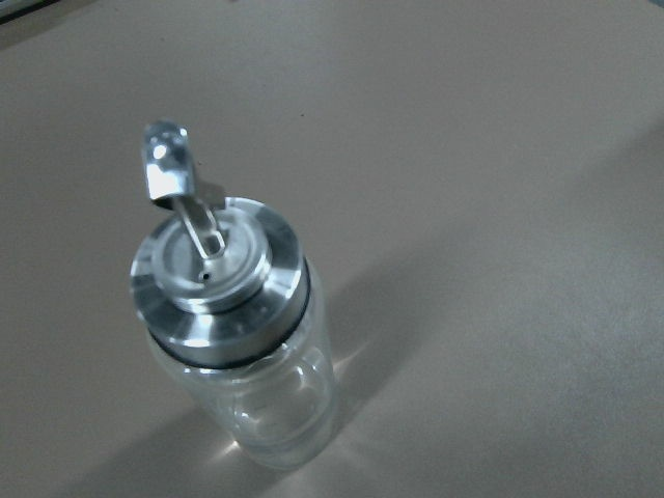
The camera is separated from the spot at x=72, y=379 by 29.5 centimeters.
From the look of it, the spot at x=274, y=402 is 17.2 centimeters from the camera.
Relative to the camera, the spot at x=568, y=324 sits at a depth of 29.4 centimeters.
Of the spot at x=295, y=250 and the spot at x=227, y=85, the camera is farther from the spot at x=227, y=85.
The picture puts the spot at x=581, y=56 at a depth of 42.2 centimeters.
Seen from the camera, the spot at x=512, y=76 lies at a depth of 41.4 centimeters.
